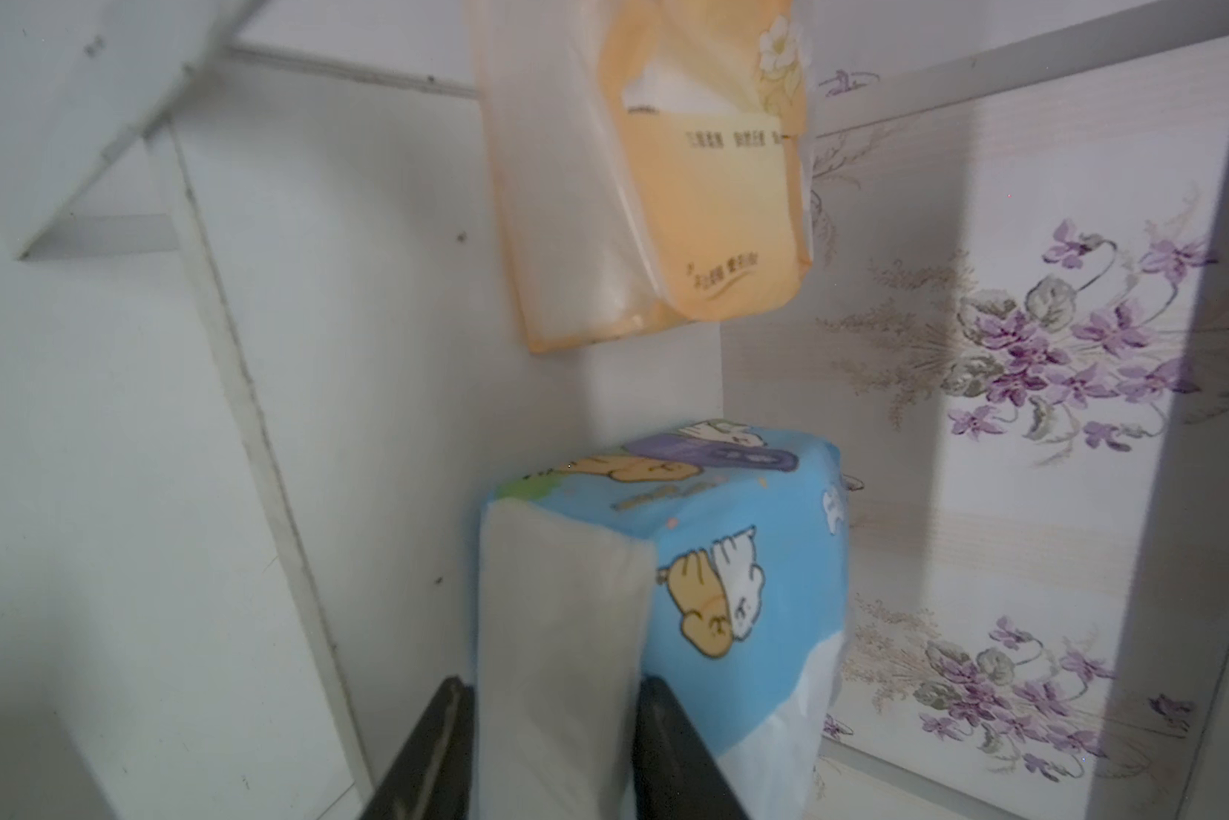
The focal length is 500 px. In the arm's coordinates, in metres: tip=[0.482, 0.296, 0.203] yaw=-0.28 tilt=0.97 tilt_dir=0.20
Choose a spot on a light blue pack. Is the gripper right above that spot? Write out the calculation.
Light blue pack: at (738, 549)
Where the gripper would land: (445, 653)
Offset right in the image ~ 0.036 m
Offset up in the image ~ 0.025 m
Image right, in the arm's axes = (cos(yaw), sin(yaw)) = (cos(-0.28), sin(-0.28)) = (0.961, -0.276)
Image up, in the arm's axes = (-sin(yaw), cos(yaw)) = (0.276, 0.961)
Move = offset right * image right + offset up * image up = 0.036 * (0.961, -0.276) + 0.025 * (0.276, 0.961) = (0.041, 0.014) m
Target = tip + move = (0.482, 0.296) + (0.041, 0.014) = (0.523, 0.310) m
Distance to move = sqrt(0.041**2 + 0.014**2) = 0.043 m
Lined up (within 0.02 m)? 0.043 >= 0.02, so no
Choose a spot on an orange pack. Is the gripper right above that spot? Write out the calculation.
Orange pack: at (699, 210)
Where the gripper would land: (445, 653)
Offset right in the image ~ 0.040 m
Offset up in the image ~ 0.094 m
Image right, in the arm's axes = (cos(yaw), sin(yaw)) = (cos(-0.28), sin(-0.28)) = (0.961, -0.276)
Image up, in the arm's axes = (-sin(yaw), cos(yaw)) = (0.276, 0.961)
Move = offset right * image right + offset up * image up = 0.040 * (0.961, -0.276) + 0.094 * (0.276, 0.961) = (0.064, 0.079) m
Target = tip + move = (0.482, 0.296) + (0.064, 0.079) = (0.546, 0.375) m
Distance to move = sqrt(0.064**2 + 0.079**2) = 0.102 m
Lined up (within 0.02 m)? 0.102 >= 0.02, so no
